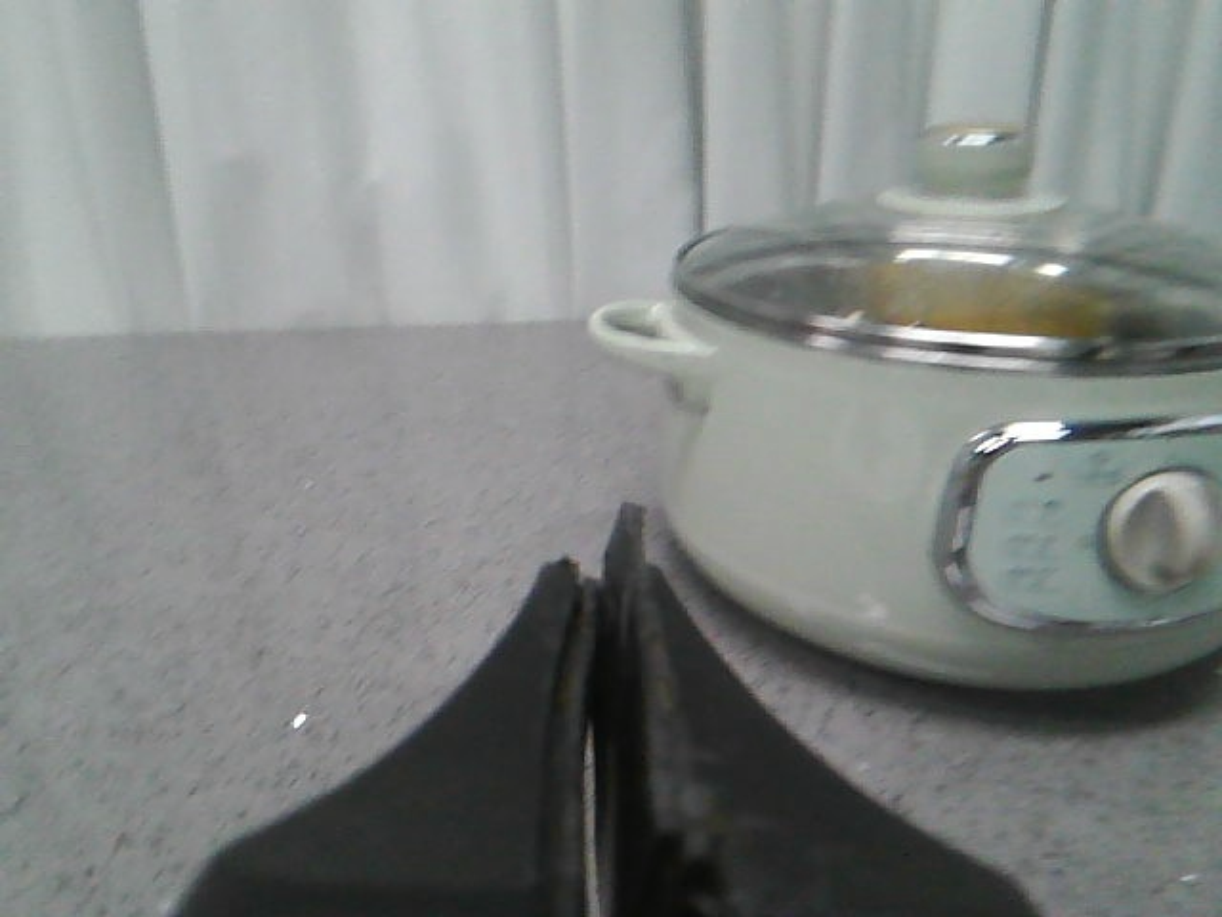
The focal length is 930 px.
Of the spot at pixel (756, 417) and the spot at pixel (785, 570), the spot at pixel (785, 570) is lower.
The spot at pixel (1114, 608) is 5.4 cm above the counter.
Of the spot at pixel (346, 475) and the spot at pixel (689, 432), the spot at pixel (689, 432) is higher.
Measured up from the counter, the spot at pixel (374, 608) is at 0.0 cm.
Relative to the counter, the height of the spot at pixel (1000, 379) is 12.7 cm.
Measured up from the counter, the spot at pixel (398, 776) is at 17.4 cm.
